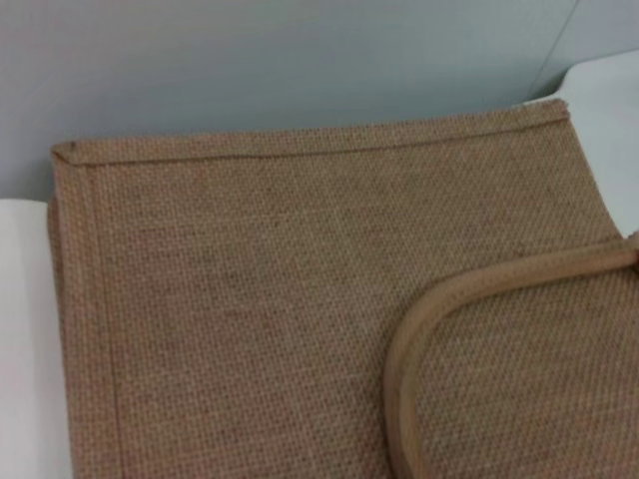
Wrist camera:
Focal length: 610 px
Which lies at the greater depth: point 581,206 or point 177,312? point 581,206
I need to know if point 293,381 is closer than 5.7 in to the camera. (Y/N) N
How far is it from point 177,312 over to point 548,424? approx. 6.0 in
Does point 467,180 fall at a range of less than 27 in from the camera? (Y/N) Y
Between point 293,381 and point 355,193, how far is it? approx. 3.9 in
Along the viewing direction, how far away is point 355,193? approx. 11.3 in
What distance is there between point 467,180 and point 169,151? approx. 5.7 in
